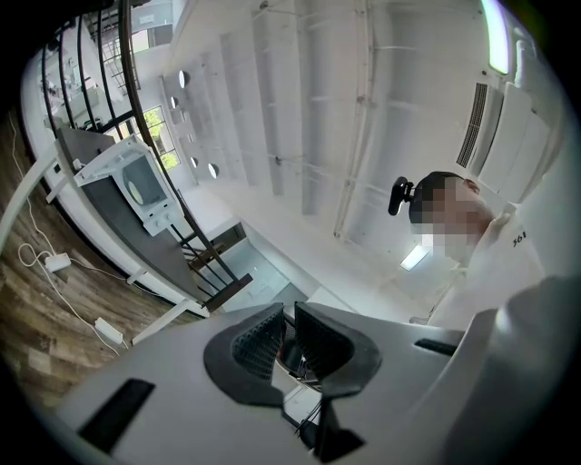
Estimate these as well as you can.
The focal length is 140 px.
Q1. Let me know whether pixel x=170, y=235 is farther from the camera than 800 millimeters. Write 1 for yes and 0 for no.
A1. 1

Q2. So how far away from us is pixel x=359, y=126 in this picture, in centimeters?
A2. Around 166.9 centimeters.

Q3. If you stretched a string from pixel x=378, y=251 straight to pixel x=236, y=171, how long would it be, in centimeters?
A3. Around 591.1 centimeters.

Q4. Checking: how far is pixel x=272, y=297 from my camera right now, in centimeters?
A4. Around 454.8 centimeters.

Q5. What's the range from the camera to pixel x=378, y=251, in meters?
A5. Around 2.806 meters.

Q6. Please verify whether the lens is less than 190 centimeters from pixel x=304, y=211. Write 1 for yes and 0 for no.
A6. 0

